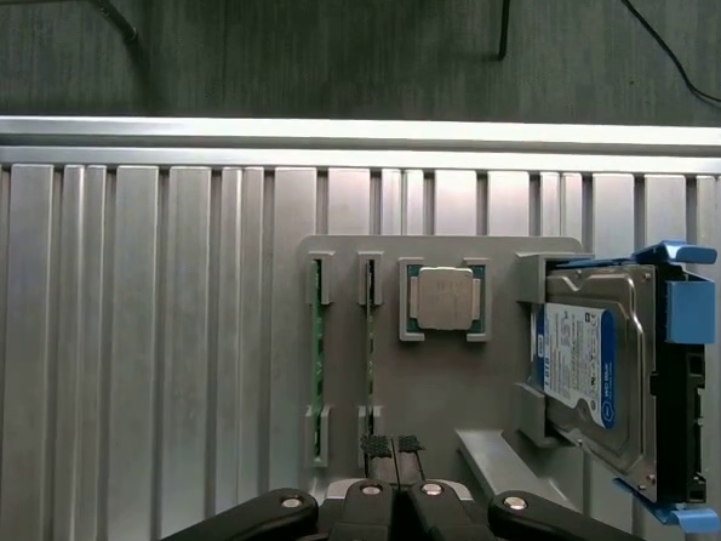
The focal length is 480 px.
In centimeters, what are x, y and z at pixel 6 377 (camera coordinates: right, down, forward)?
(-26.3, 8.0, 35.4)

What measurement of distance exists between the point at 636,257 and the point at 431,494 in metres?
0.17

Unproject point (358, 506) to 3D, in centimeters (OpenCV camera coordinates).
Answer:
(0.0, 4.9, 9.9)

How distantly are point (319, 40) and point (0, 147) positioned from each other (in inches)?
39.50

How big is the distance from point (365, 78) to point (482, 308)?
1020 millimetres

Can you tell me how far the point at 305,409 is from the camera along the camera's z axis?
1.141ft

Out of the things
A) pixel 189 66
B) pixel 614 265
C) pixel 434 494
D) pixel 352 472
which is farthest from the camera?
pixel 189 66

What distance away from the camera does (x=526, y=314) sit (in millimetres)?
347

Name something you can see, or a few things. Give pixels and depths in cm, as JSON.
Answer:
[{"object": "ram", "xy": [368, 362], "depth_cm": 33.4}, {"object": "grey holder", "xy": [465, 387], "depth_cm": 34.5}, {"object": "slatted metal desk", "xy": [164, 339], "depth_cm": 35.5}, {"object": "square processor", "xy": [444, 299], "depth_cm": 33.3}, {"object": "blue-labelled hard drive", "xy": [587, 366], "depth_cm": 25.4}, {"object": "look-alike stick", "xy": [318, 351], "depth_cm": 32.7}]

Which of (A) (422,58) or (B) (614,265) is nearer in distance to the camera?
(B) (614,265)

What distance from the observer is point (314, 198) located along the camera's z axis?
356 mm

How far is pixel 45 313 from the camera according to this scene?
356 millimetres

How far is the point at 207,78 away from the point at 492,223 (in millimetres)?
1079

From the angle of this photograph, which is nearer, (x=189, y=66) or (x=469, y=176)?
(x=469, y=176)

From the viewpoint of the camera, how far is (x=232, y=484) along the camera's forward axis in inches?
13.79

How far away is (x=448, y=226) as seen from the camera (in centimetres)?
35.5

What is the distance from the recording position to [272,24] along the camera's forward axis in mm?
1216

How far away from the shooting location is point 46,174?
358 millimetres
